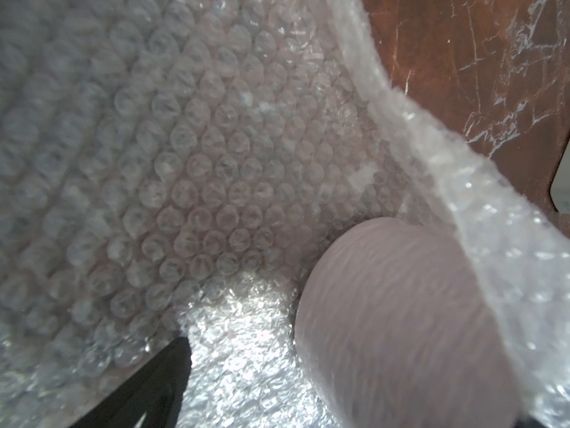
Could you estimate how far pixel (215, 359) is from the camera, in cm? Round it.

11 cm.

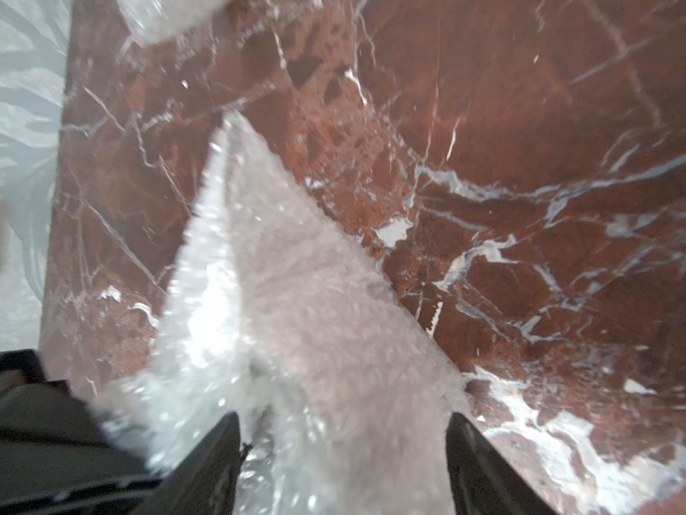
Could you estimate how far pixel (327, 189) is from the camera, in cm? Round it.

19 cm.

